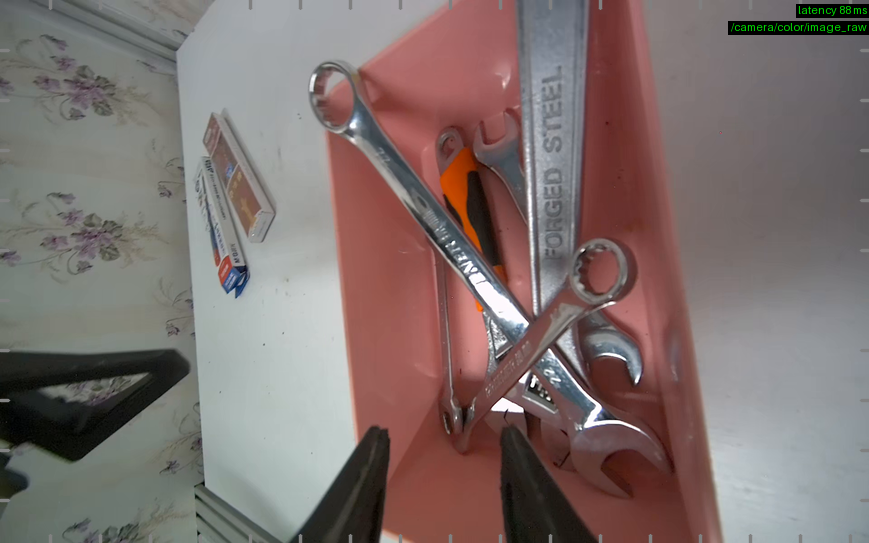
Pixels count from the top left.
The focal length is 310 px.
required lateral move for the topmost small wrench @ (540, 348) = right
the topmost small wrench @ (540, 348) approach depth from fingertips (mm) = 46
